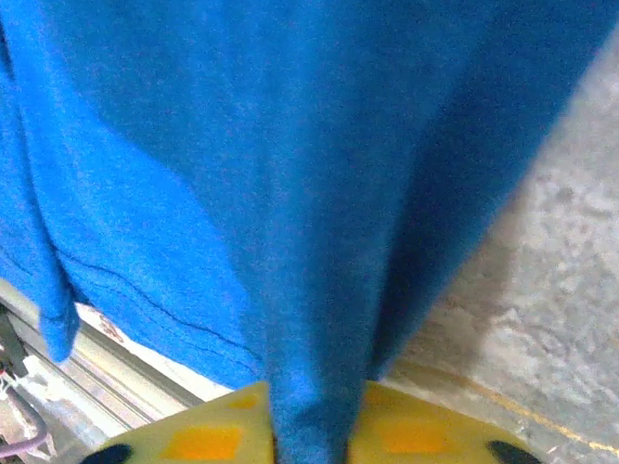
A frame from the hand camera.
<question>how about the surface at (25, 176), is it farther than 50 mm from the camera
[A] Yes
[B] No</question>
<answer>[A] Yes</answer>
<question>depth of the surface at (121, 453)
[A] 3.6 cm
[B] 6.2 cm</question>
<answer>[B] 6.2 cm</answer>
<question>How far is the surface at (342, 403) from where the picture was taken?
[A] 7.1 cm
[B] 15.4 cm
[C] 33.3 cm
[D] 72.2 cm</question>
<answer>[A] 7.1 cm</answer>
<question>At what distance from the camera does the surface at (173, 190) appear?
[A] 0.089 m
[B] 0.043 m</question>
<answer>[A] 0.089 m</answer>
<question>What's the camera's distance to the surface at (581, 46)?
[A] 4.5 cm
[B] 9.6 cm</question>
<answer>[A] 4.5 cm</answer>
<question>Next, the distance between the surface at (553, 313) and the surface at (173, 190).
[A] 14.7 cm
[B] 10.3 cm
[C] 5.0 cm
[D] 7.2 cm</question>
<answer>[D] 7.2 cm</answer>
